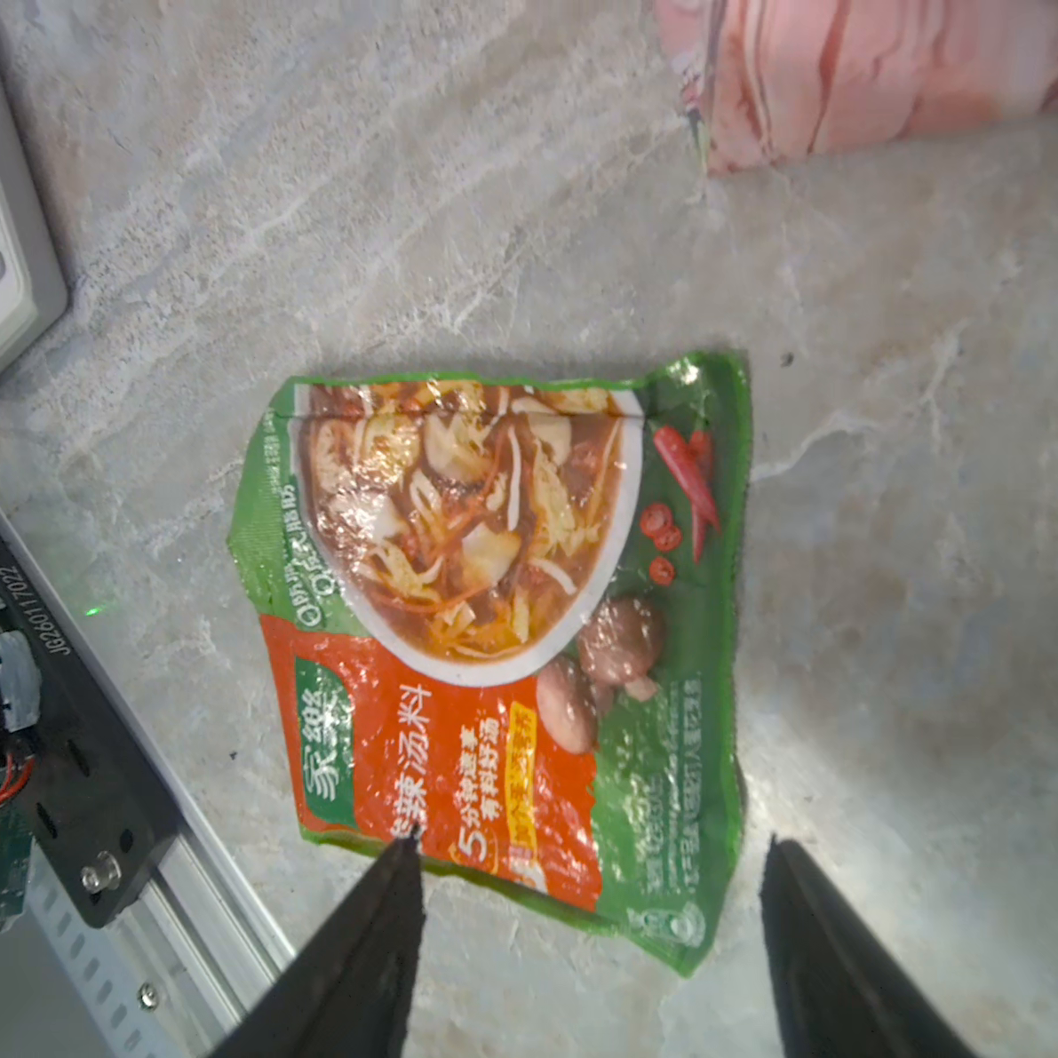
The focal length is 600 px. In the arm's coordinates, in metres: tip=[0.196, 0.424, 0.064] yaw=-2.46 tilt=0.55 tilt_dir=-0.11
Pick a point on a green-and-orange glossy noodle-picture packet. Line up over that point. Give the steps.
Green-and-orange glossy noodle-picture packet: pixel (506, 627)
Spot straight below the gripper: (649, 779)
Gap right in the image ≈ -0.034 m
Gap up in the image ≈ 0.026 m
Image right, in the arm's axes = (cos(yaw), sin(yaw)) = (cos(-2.46), sin(-2.46)) = (-0.777, -0.630)
Image up, in the arm's axes = (-sin(yaw), cos(yaw)) = (0.630, -0.777)
Move = gap right × image right + gap up × image up = -0.034 × (-0.777, -0.630) + 0.026 × (0.630, -0.777) = (0.043, 0.001) m
New position = tip + move = (0.196, 0.424) + (0.043, 0.001) = (0.239, 0.425) m
Length of the move = √(0.043² + 0.001²) = 0.043 m
Lined up before the move (within 0.02 m)? 0.043 ≥ 0.02, so no
